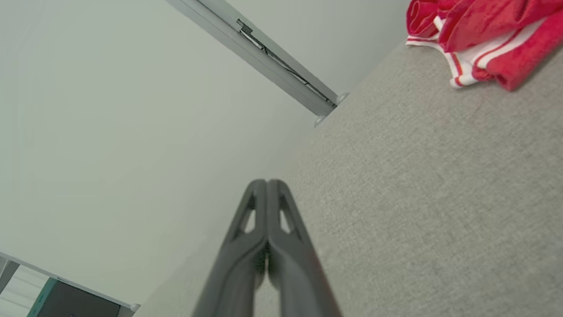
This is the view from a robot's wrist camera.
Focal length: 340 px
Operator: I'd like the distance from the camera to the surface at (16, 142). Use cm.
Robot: approx. 78.1 centimeters
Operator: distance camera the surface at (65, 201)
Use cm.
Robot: approx. 88.9 centimeters
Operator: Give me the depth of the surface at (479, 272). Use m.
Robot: approx. 0.170 meters
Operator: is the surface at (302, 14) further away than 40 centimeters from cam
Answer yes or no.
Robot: yes
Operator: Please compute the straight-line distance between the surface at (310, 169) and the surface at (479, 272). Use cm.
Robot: approx. 22.3 centimeters
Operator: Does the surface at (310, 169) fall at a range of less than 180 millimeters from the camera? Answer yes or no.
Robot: no
